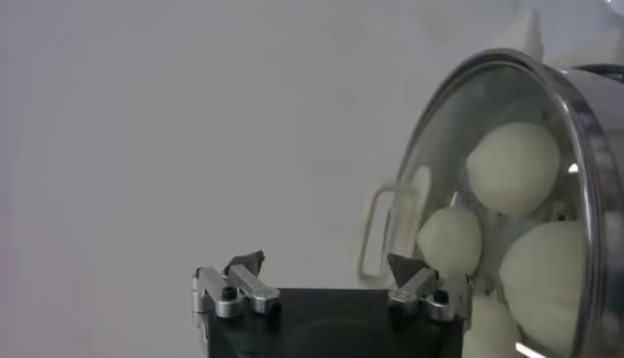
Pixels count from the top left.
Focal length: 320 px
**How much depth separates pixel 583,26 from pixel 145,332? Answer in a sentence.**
With pixel 583,26 set to zero depth, pixel 145,332 sits at 14.0 cm.

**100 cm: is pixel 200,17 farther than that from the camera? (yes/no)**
No.

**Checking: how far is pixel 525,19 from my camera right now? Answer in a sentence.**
The range from the camera to pixel 525,19 is 55.9 cm.

